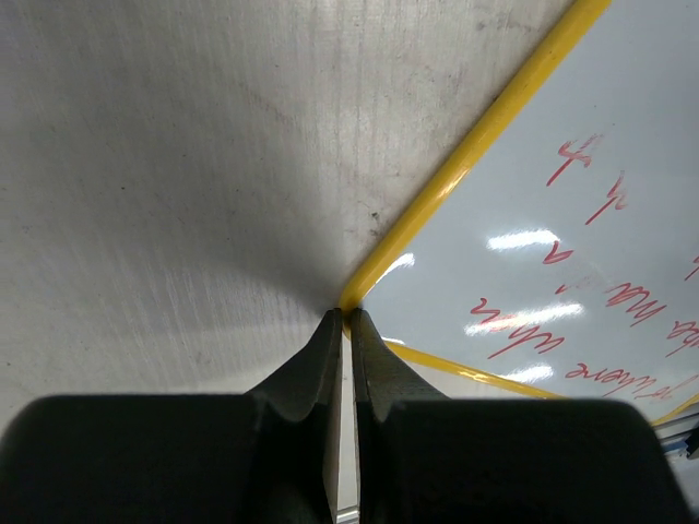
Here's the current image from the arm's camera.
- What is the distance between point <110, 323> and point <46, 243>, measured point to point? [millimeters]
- 31 mm
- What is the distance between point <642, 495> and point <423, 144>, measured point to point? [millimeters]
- 102 mm
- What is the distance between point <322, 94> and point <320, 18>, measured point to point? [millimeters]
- 16 mm
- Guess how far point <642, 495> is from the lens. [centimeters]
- Around 2.9 cm.
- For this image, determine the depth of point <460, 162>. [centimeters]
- About 12.5 cm from the camera.
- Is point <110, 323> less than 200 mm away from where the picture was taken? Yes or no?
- yes
